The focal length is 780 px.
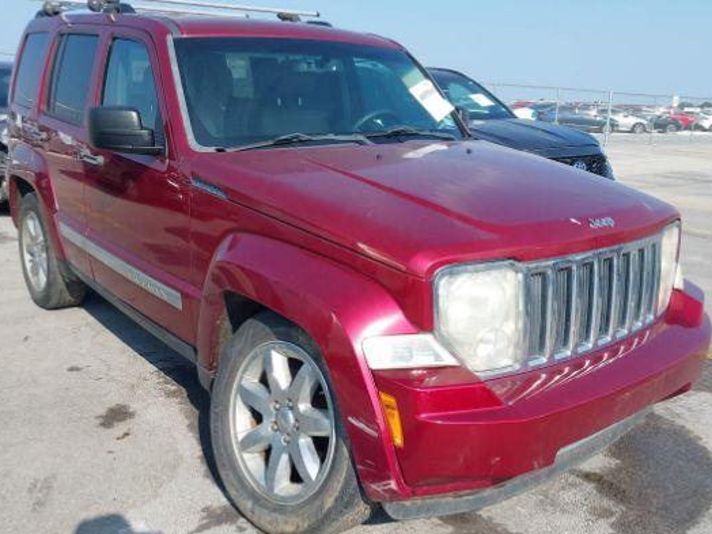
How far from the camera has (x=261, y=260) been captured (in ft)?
9.54

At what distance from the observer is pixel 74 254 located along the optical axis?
4941 mm

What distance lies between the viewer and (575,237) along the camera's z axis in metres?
2.73

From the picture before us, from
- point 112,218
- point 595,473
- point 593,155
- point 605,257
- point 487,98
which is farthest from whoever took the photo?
point 487,98

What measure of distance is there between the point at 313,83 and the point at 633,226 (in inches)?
72.7

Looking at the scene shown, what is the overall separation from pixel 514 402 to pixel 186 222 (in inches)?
67.7

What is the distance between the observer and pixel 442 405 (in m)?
2.40

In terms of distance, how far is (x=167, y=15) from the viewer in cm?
422

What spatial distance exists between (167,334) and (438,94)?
2121 mm

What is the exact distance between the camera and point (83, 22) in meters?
4.81

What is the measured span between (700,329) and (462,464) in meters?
1.46

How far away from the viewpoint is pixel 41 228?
557cm

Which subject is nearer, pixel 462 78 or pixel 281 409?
pixel 281 409

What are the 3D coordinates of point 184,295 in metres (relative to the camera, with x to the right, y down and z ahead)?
(-0.79, 0.13, 3.58)

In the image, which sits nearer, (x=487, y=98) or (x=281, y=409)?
(x=281, y=409)

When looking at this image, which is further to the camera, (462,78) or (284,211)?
(462,78)

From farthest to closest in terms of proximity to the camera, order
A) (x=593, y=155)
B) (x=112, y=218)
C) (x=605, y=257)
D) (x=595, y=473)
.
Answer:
(x=593, y=155) > (x=112, y=218) > (x=595, y=473) > (x=605, y=257)

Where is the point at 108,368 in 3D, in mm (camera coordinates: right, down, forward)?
(-1485, 610, 4671)

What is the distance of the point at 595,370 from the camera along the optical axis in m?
2.78

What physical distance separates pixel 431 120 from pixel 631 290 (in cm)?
176

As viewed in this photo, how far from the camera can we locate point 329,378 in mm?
2629

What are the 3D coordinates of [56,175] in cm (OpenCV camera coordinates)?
(-192, -58, 499)

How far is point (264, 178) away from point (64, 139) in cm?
224
